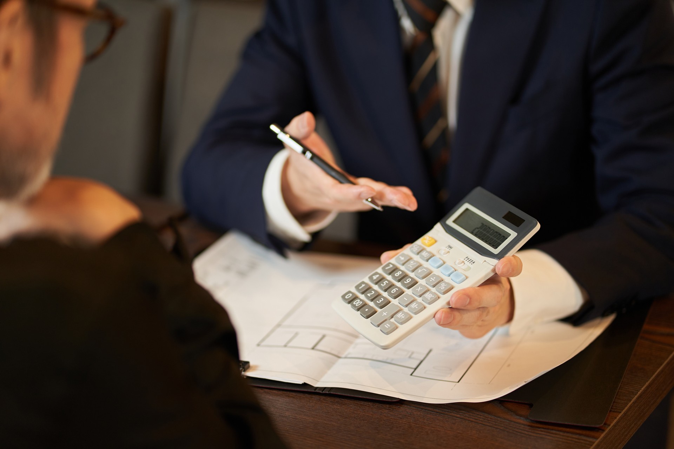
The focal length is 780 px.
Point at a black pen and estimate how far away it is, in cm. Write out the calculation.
Location: (317, 161)
Endpoints: (269, 126), (382, 209)
Size in the image = √((382 - 269)² + (209 - 126)²) = 140 px
Physical size ≈ 13.4 cm
Distance from the camera = focal length × physical size / size in the image = 780 × 13.4 / 140 = 74.7 cm
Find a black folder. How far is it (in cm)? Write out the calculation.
Location: (586, 377)
Endpoints: (533, 420), (650, 303)
Size in the image = √((650 - 533)² + (420 - 303)²) = 165 px
Physical size ≈ 13.7 cm
Distance from the camera = focal length × physical size / size in the image = 780 × 13.7 / 165 = 64.8 cm
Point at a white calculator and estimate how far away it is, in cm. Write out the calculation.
Location: (435, 268)
Endpoints: (354, 328), (518, 209)
Size in the image = √((518 - 354)² + (328 - 209)²) = 203 px
Physical size ≈ 17.1 cm
Distance from the camera = focal length × physical size / size in the image = 780 × 17.1 / 203 = 65.7 cm
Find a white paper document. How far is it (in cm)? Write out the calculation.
Location: (345, 357)
Endpoints: (197, 279), (572, 357)
Size in the image = √((572 - 197)² + (357 - 279)²) = 383 px
Physical size ≈ 34.4 cm
Distance from the camera = focal length × physical size / size in the image = 780 × 34.4 / 383 = 70.1 cm
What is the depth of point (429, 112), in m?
0.96
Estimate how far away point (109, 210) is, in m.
0.49
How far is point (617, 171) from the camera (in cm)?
85.3
